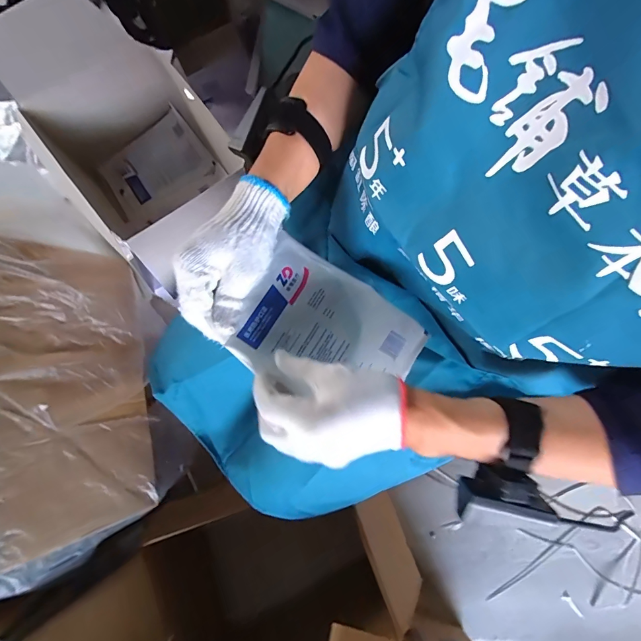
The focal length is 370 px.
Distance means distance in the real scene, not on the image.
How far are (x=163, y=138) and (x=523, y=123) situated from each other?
67.6 centimetres

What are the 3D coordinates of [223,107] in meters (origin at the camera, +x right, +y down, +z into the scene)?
(-0.309, -0.676, 1.173)

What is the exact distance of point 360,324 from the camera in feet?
1.215

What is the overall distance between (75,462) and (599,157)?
59.7cm

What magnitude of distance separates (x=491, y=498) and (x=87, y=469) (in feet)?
1.587

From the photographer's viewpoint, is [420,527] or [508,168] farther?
[420,527]

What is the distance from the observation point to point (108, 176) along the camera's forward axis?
2.279 feet

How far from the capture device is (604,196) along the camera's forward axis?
0.181 m

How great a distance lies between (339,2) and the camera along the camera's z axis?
1.025 feet

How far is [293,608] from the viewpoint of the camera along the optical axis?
2.516ft

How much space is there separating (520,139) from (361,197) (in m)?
0.138

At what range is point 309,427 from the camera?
0.927 ft

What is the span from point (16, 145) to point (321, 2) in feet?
2.764

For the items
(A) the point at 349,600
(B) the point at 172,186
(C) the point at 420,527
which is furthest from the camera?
(C) the point at 420,527

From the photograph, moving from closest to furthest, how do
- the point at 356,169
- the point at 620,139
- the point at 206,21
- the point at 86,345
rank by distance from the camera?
the point at 620,139 < the point at 356,169 < the point at 86,345 < the point at 206,21

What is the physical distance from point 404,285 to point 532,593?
96.8 cm

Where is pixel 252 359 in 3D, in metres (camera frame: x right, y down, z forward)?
(-0.063, 0.037, 0.345)

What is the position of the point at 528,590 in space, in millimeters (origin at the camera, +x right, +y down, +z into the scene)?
(509, 659, 903)

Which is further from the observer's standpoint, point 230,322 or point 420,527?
point 420,527

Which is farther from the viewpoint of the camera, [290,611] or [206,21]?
[206,21]

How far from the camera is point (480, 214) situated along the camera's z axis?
24.3 cm

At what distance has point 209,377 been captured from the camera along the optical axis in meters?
0.480

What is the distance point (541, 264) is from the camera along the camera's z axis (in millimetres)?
221
